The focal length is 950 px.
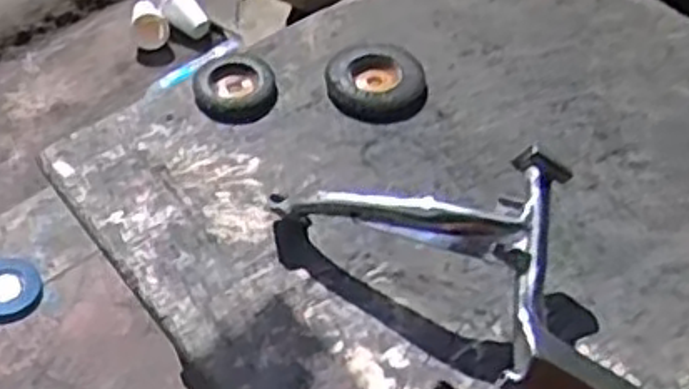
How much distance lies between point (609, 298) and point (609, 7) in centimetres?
38.5

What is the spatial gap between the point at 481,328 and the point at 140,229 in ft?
1.05

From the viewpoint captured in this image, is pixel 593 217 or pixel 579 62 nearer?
pixel 593 217

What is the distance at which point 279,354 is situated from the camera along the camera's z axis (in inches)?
31.88

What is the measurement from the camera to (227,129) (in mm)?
961

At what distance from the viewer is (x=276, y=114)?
3.203 feet

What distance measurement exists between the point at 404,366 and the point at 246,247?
0.18 meters

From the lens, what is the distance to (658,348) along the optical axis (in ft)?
2.72

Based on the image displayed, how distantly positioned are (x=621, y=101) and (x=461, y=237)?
0.31 m

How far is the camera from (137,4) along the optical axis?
1968 millimetres

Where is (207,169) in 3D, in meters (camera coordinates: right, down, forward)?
(-0.134, -0.025, 0.927)

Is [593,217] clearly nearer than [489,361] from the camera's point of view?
No

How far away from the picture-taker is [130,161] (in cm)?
93.0

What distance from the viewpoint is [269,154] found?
94.0 centimetres

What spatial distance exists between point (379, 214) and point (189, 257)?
0.18m

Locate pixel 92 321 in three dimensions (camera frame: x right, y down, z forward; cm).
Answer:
(-34.2, 17.3, 126.5)

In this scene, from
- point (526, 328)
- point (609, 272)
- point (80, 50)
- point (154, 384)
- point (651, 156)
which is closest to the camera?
point (526, 328)

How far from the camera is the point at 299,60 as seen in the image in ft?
3.38

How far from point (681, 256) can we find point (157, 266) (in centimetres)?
46.8

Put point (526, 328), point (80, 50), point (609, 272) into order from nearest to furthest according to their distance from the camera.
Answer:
1. point (526, 328)
2. point (609, 272)
3. point (80, 50)

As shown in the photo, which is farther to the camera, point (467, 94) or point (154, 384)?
point (154, 384)

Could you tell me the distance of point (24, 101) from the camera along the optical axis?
180.6 cm

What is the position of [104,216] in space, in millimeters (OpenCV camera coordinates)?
(-227, 20, 884)
